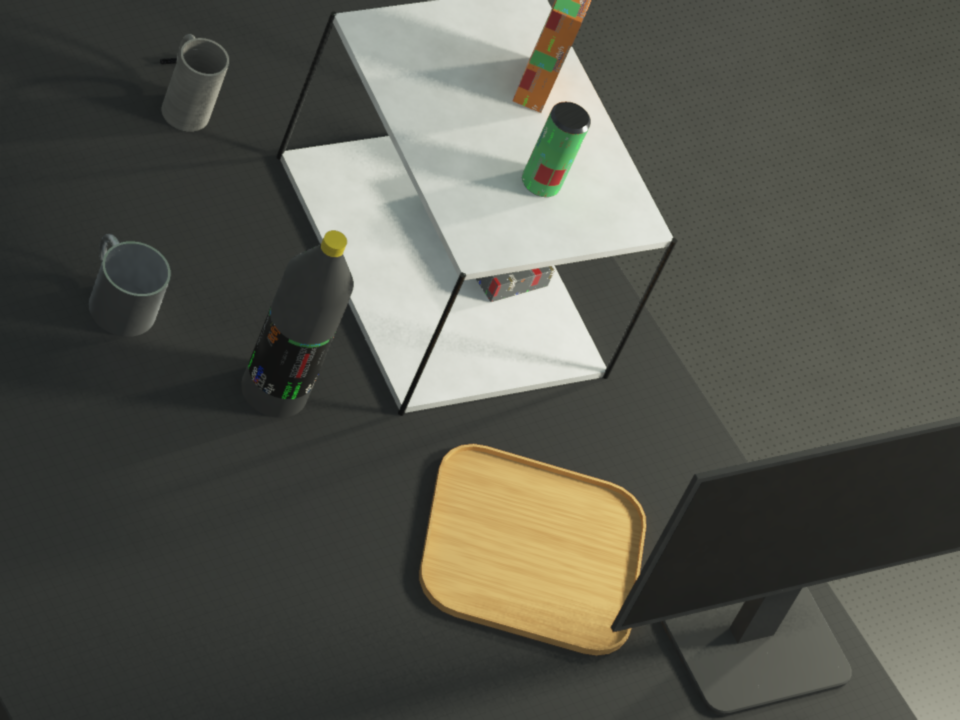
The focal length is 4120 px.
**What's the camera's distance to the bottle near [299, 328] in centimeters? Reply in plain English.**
It's about 513 cm away.

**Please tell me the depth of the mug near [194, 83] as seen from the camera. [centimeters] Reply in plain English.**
Looks like 545 cm.

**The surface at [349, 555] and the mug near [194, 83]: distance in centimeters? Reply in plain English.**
Close to 71 cm.

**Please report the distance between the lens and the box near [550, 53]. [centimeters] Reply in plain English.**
I'd estimate 524 cm.

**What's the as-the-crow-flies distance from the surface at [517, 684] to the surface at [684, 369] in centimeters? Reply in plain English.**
About 60 cm apart.

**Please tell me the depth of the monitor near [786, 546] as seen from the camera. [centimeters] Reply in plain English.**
Estimated at 504 cm.

